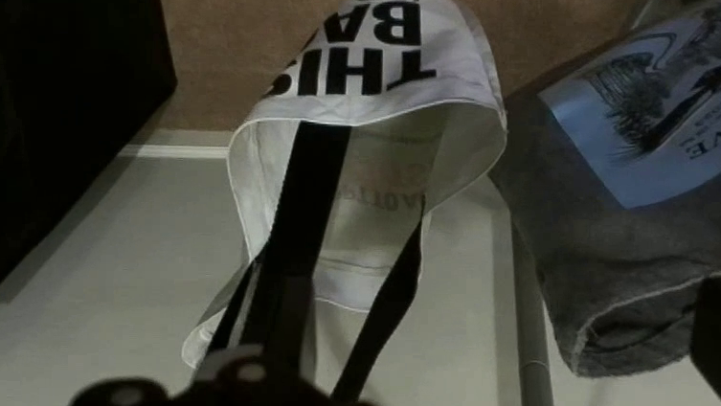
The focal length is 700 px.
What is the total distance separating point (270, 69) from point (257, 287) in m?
0.947

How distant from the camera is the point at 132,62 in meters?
1.108

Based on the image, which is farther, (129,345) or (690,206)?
(129,345)

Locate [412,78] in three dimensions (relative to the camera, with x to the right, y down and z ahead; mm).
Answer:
(32, -76, 436)

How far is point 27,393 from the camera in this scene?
82.0cm

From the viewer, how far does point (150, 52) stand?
1159 mm

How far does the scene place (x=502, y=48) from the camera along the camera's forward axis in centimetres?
117.5

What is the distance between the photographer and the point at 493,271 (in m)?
0.958

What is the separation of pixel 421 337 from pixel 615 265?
0.508 metres

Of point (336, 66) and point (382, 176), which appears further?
point (382, 176)

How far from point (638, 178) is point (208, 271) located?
2.250 feet

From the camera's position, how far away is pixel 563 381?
79.2 cm

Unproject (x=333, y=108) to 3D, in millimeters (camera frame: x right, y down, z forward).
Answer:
(-16, -56, 423)

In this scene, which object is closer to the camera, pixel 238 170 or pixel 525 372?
pixel 238 170

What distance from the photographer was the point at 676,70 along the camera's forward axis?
19.58 inches

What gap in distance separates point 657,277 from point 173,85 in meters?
1.042

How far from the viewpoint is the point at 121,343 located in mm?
876
